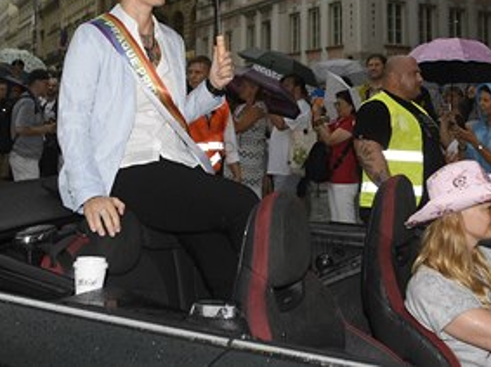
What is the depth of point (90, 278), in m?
2.193
